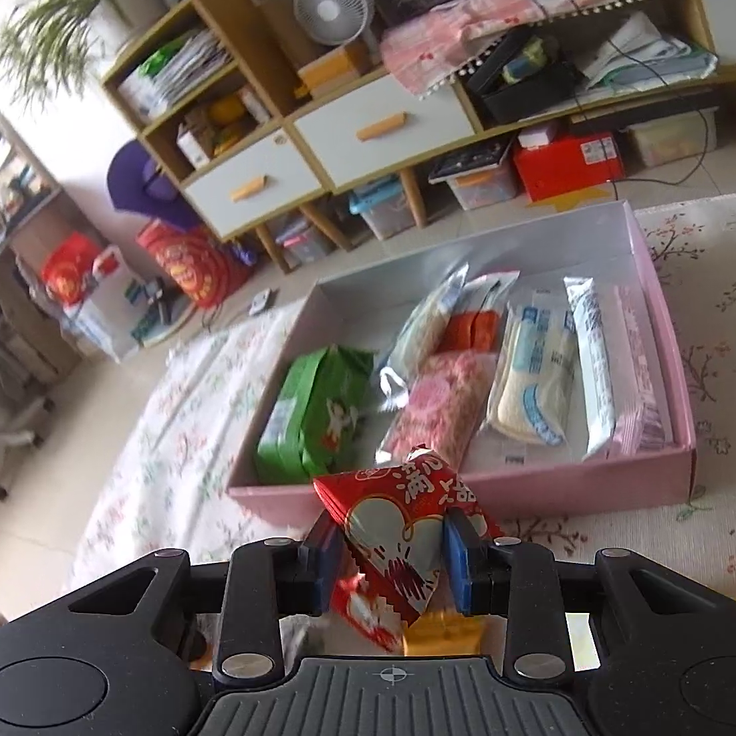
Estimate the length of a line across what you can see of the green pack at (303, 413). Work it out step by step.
Actual size ≈ 5.2 cm
Endpoints: (276, 403), (354, 432)
Size in the image = √((354 - 276)² + (432 - 403)²) = 83 px
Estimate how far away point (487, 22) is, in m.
0.725
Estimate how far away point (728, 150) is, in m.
0.793
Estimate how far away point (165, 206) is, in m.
1.238
